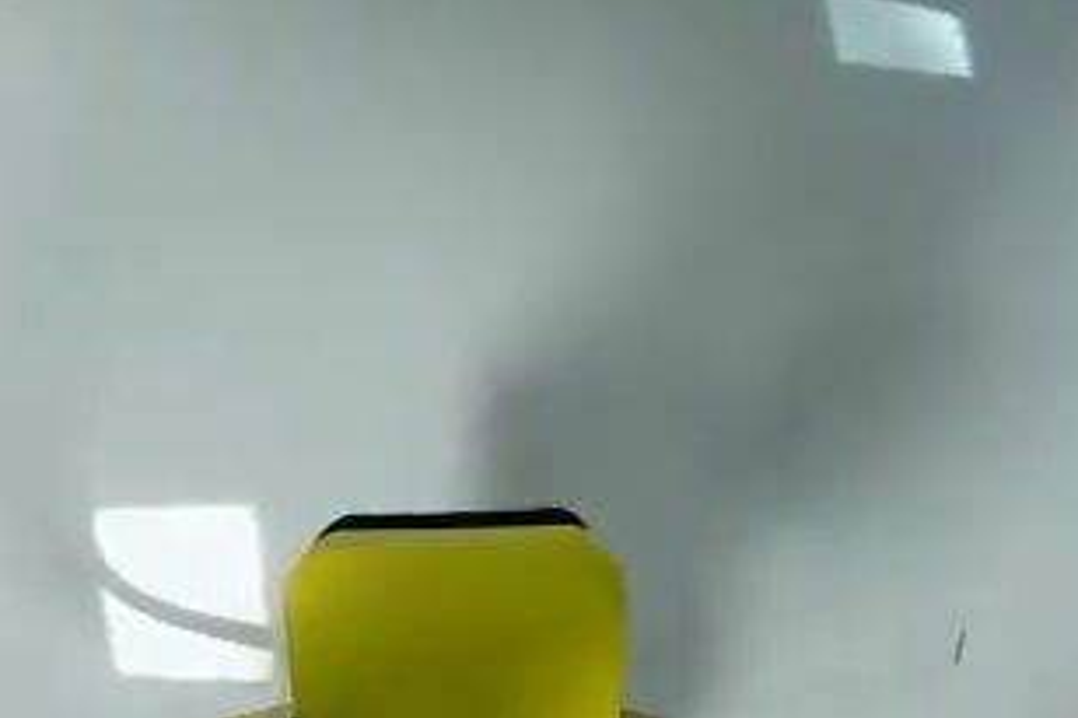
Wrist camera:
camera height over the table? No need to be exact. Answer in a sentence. It's 18 cm up.
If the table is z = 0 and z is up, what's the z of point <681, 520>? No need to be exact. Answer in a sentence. It's 0 cm up.
